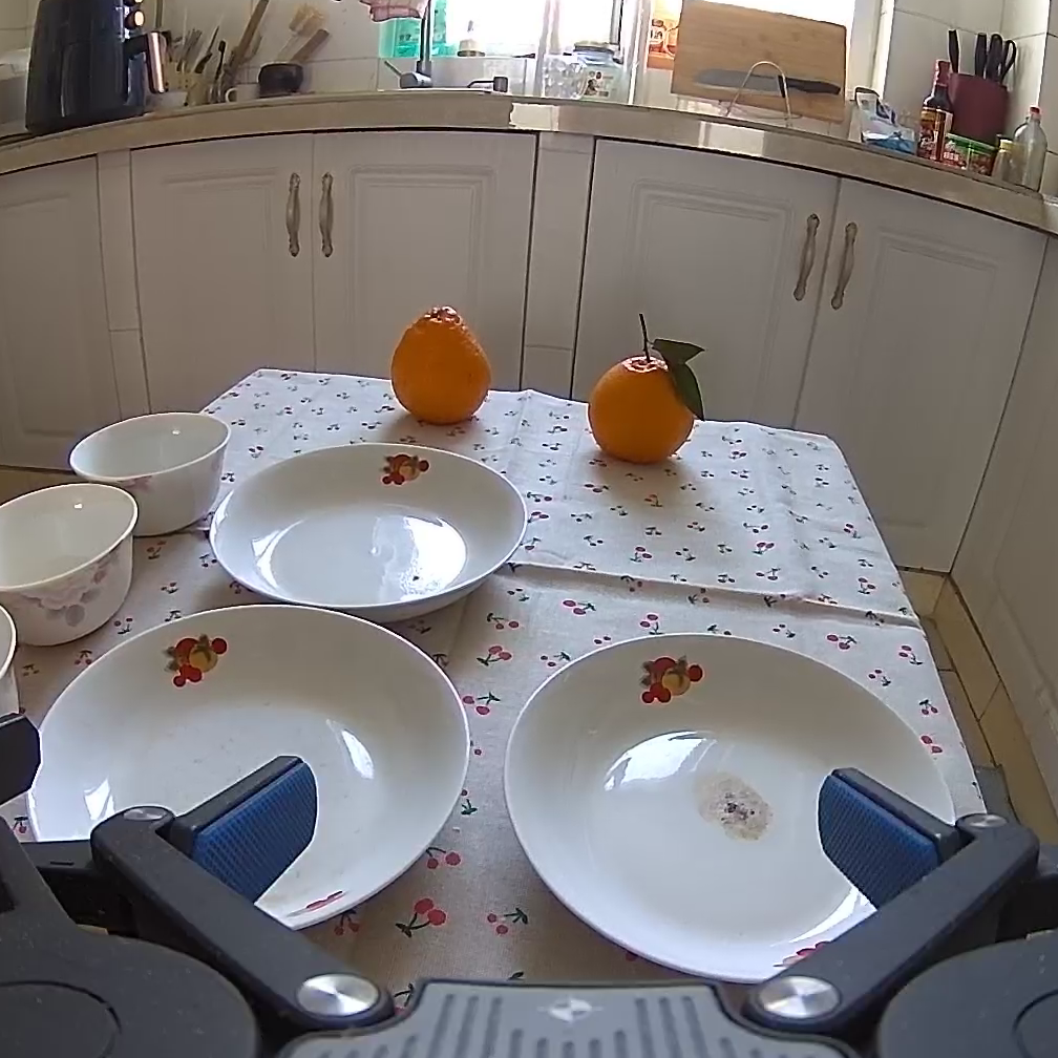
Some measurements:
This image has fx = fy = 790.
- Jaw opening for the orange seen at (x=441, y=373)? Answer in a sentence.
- The breadth of the orange seen at (x=441, y=373) is about 0.081 metres.
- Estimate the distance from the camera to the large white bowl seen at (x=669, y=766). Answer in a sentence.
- Measured from the camera, the large white bowl seen at (x=669, y=766) is 0.330 metres away.
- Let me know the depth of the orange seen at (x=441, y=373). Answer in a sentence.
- In camera coordinates, the orange seen at (x=441, y=373) has a depth of 0.595 metres.
